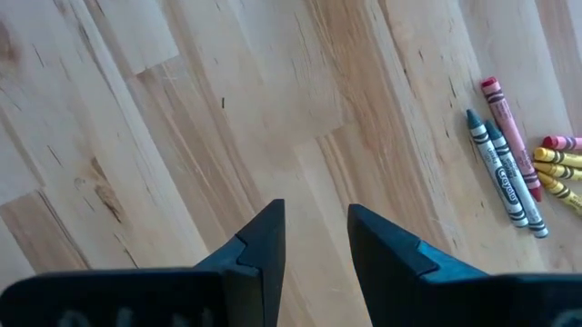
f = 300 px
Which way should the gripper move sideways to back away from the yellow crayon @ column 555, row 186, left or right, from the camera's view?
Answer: left
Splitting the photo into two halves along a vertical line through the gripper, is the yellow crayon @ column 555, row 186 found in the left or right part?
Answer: right
